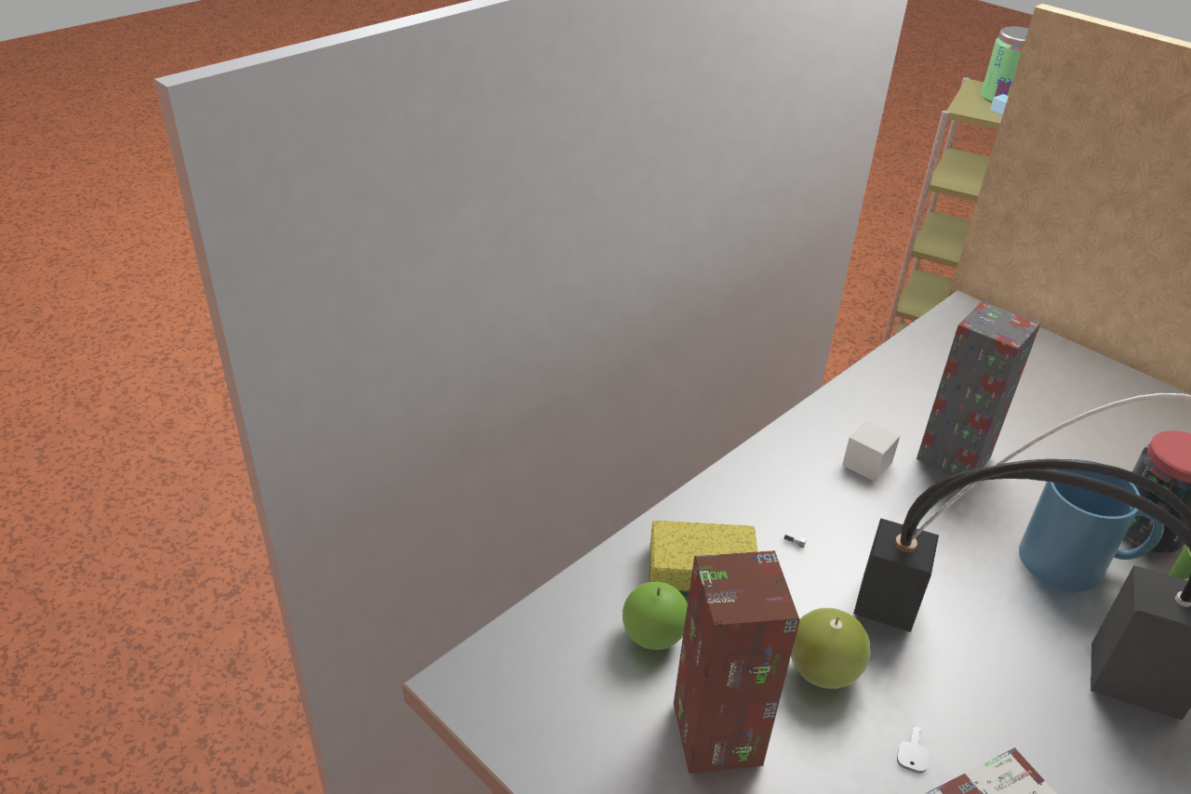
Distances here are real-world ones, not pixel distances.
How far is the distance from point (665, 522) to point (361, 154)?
18.94 inches

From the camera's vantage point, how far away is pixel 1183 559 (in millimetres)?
997

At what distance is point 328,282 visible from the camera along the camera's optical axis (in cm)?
91.3

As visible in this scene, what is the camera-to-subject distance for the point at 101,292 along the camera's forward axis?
2.76 m

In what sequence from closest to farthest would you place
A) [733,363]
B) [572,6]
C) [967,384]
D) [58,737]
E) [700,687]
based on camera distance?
1. [700,687]
2. [572,6]
3. [967,384]
4. [733,363]
5. [58,737]

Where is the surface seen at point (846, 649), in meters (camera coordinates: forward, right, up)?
(0.916, 0.227, -0.229)

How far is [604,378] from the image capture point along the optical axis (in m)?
1.31

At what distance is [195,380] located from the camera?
8.099 feet

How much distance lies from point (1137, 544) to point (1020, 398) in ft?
0.89

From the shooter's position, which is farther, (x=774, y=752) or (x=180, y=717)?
(x=180, y=717)

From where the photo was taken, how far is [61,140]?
349.0cm

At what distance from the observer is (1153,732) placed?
93.2 centimetres

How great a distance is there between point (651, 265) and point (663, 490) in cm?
44.3

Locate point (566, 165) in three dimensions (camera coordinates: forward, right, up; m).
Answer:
(1.069, -0.031, 0.245)

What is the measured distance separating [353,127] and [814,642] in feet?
2.01

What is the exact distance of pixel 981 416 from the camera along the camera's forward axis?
1.14 m

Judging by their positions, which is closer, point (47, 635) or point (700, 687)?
point (700, 687)
